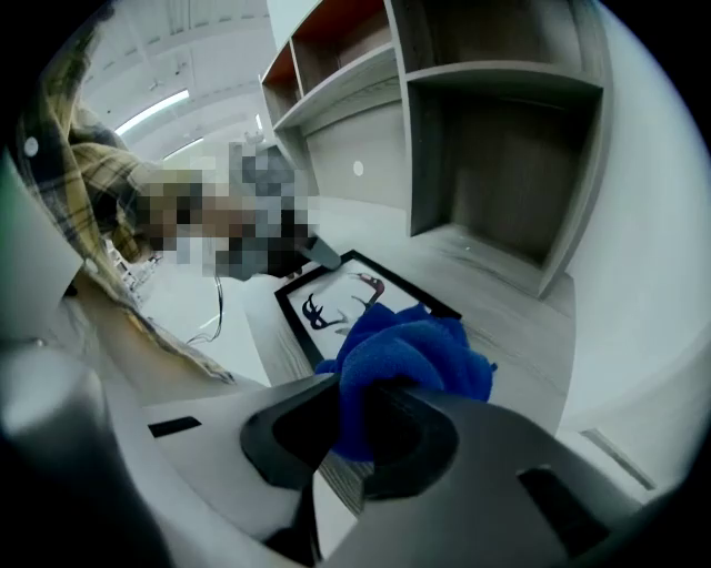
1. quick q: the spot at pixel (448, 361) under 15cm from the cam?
Yes
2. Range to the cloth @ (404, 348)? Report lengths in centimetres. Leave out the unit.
9.4
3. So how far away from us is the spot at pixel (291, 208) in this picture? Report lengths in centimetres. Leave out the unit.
17.5
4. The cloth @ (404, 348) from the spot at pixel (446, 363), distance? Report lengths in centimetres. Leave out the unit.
3.2
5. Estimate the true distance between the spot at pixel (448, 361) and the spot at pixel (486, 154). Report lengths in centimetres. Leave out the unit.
36.5
